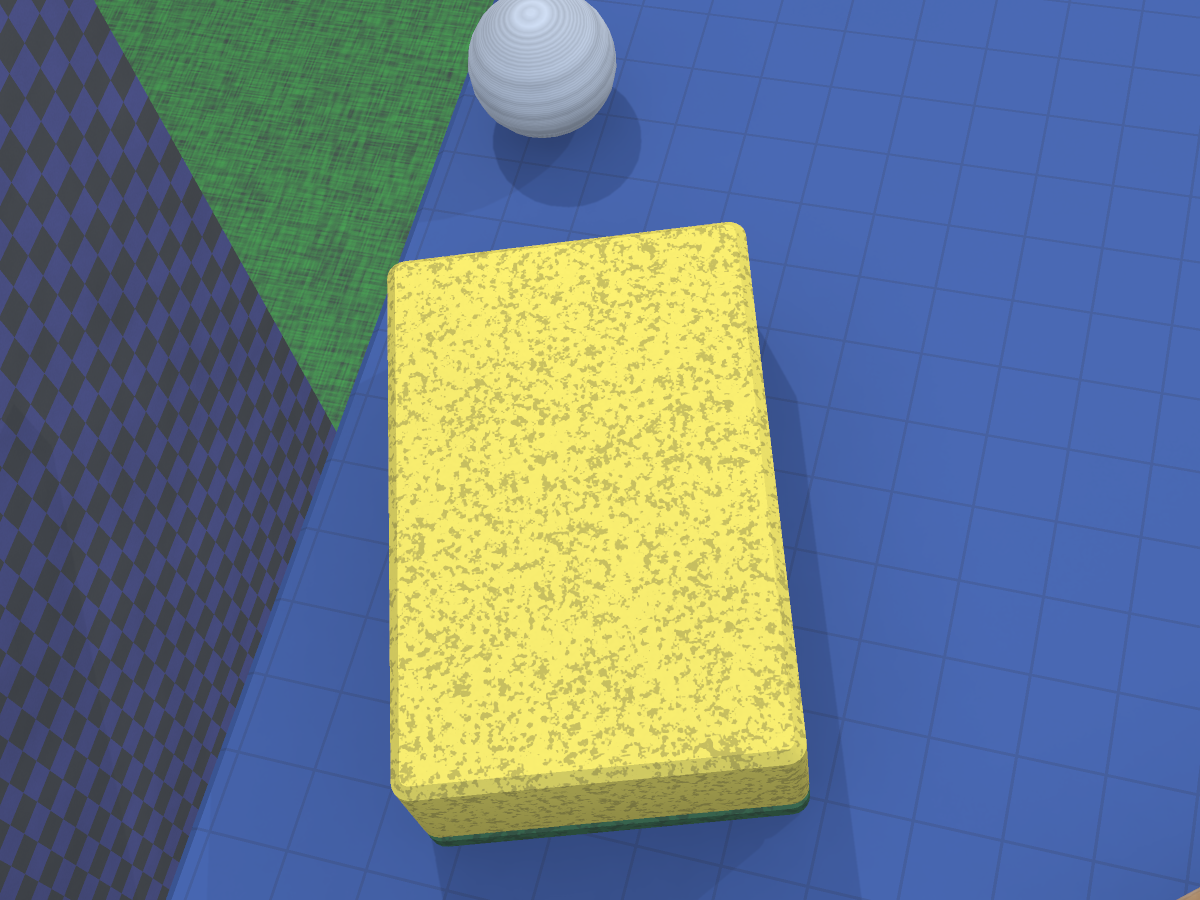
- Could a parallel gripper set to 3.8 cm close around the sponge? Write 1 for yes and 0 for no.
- 0
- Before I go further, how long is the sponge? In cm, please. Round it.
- Estimated 11 cm.
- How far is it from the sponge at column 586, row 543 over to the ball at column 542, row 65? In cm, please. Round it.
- Best guess: 12 cm.
